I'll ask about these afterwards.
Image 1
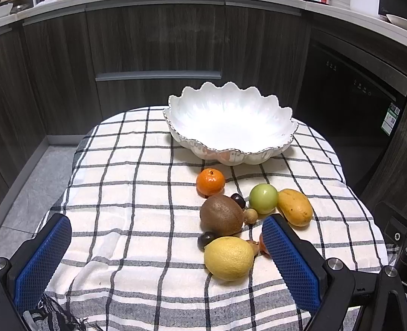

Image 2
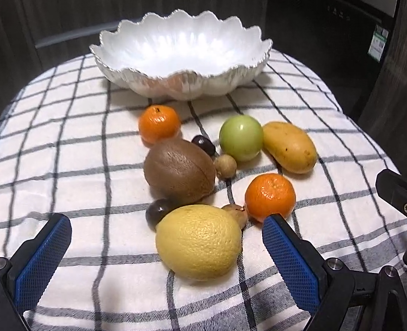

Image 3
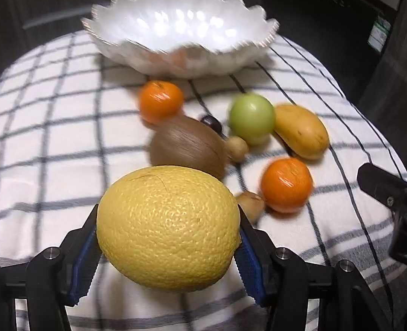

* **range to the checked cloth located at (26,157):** 7.3in
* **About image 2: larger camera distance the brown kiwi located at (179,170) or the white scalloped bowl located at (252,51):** The white scalloped bowl
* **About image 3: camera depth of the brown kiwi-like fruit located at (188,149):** 6.4in
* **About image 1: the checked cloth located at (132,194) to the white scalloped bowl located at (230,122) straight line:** 12.1in
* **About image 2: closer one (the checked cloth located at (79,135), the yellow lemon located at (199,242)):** The yellow lemon
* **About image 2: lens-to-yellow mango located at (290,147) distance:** 9.0in
